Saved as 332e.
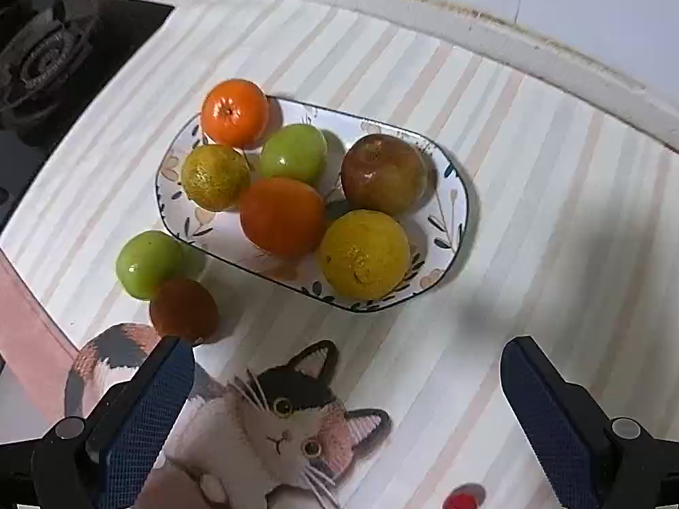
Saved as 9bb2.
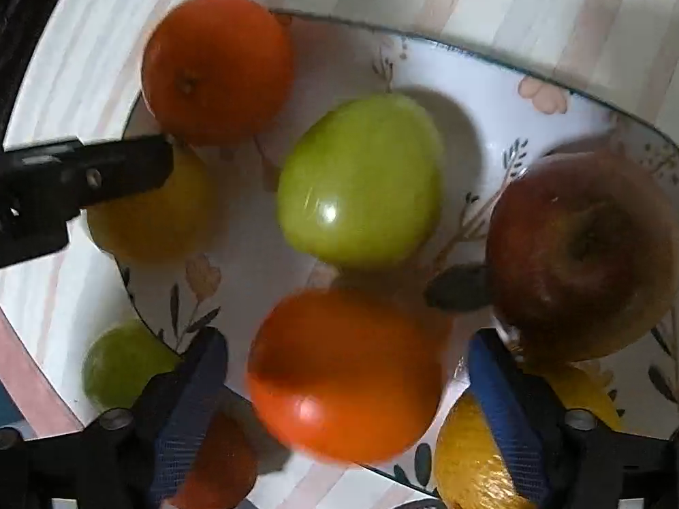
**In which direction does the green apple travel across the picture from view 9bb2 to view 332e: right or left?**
Left.

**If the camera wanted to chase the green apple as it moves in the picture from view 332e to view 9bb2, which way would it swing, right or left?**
Right.

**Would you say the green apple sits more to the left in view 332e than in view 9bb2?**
Yes.

